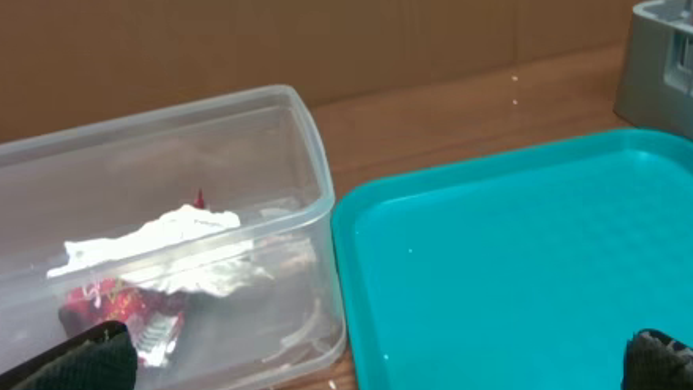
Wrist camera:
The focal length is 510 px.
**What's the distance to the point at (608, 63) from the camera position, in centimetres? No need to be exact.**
About 59 centimetres

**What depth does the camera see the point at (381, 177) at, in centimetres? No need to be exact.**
About 46 centimetres

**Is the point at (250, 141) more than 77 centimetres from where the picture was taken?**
No

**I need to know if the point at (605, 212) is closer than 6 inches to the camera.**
No

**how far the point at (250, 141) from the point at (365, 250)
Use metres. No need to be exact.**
About 0.12 metres

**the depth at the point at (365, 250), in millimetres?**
About 380 millimetres

